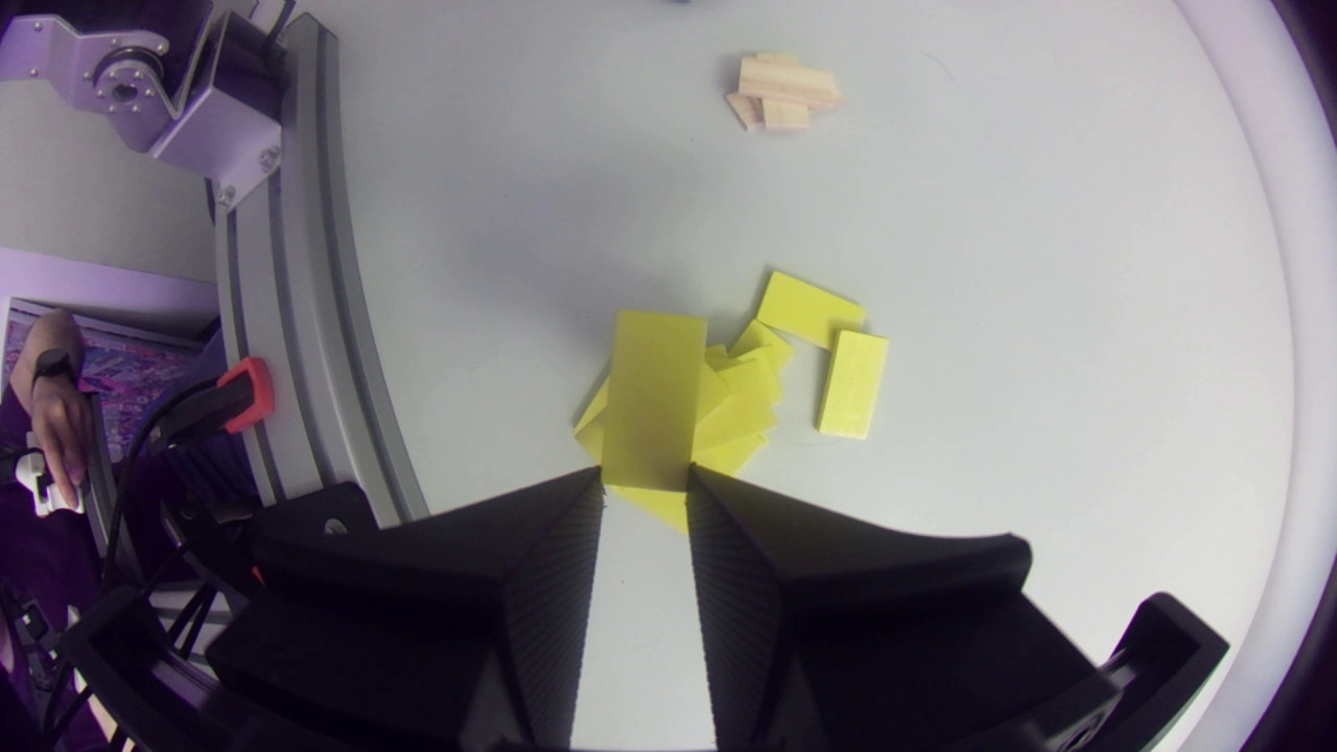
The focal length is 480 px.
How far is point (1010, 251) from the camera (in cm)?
17.8
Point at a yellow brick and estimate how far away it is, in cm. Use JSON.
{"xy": [653, 397], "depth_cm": 12.8}
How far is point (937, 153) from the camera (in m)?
0.182
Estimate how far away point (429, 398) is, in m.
0.200
